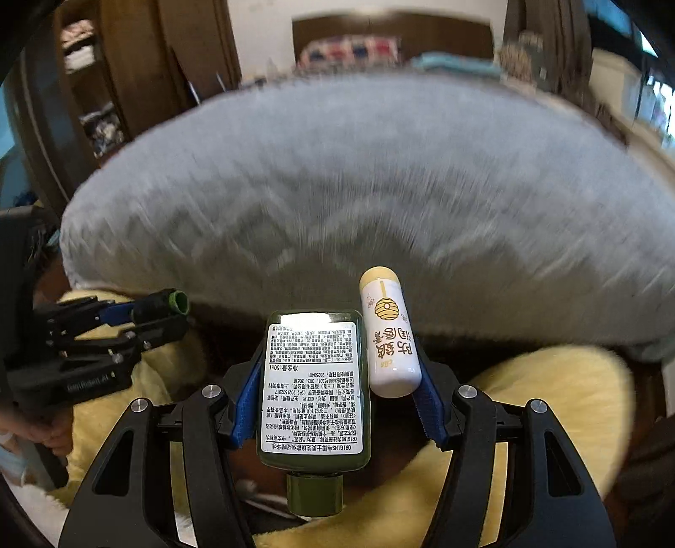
Input: Is a dark green bottle visible? Write 1 for yes and 0 for no.
Output: 1
Input: How far is the spot at pixel (197, 168) from where the picture was taken?
Output: Roughly 9.6 inches.
Input: Are the camera and the spot at pixel (315, 496) more than 1.1 inches apart? Write 1 for yes and 0 for no.
Output: 1
